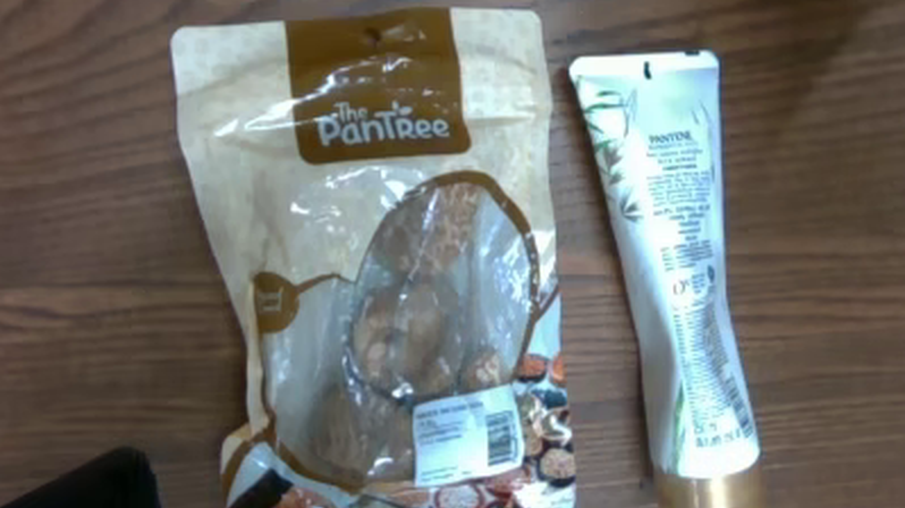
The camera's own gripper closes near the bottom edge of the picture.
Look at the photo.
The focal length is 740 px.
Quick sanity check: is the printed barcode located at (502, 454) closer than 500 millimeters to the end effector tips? Yep
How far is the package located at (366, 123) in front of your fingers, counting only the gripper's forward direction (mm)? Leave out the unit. 214
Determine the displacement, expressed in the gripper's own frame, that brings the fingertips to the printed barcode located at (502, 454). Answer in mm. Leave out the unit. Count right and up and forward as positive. [-14, -156, 174]
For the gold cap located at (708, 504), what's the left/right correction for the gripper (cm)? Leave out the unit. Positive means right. 7.4
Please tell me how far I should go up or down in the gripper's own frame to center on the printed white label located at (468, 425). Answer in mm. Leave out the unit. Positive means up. -141
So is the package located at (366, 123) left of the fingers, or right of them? left
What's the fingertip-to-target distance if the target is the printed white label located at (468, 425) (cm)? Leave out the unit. 22.7
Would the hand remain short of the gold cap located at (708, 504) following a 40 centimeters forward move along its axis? Nope
